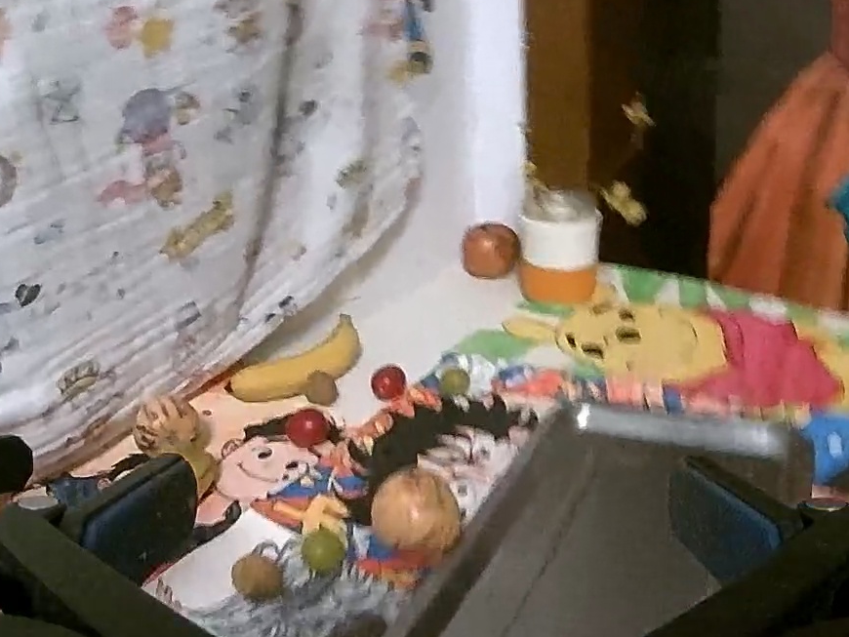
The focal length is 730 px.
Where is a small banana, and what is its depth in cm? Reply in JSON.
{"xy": [285, 377], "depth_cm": 58.8}
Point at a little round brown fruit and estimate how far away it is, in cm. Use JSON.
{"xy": [415, 513], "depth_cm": 40.0}
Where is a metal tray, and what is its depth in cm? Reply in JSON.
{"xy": [572, 561], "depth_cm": 40.6}
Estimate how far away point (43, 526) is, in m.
0.077
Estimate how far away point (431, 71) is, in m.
0.758
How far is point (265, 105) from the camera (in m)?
0.541
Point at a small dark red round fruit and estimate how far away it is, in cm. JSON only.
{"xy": [387, 380], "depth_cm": 58.6}
